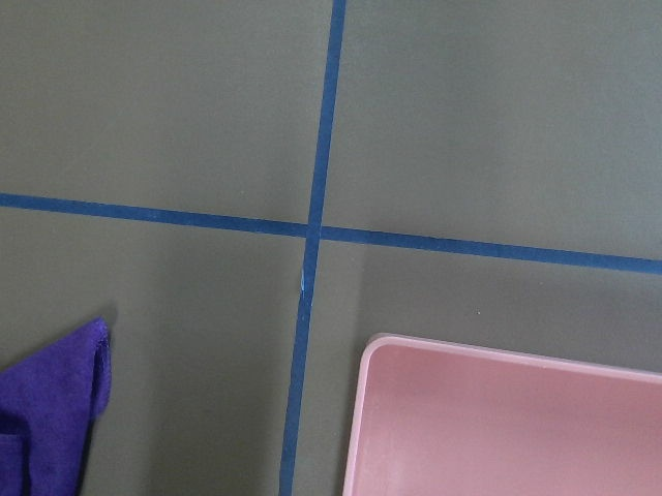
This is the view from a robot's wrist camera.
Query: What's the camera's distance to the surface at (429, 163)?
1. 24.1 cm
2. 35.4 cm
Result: 2. 35.4 cm
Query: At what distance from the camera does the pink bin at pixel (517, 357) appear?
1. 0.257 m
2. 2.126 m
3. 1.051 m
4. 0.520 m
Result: 1. 0.257 m
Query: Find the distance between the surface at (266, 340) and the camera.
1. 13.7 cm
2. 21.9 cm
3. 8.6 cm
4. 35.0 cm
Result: 4. 35.0 cm
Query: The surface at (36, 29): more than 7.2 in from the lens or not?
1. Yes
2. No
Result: 1. Yes
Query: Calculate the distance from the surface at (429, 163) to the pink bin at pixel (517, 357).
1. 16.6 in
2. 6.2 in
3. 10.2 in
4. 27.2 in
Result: 2. 6.2 in
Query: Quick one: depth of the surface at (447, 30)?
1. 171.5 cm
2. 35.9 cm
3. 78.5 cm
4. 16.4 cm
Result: 2. 35.9 cm
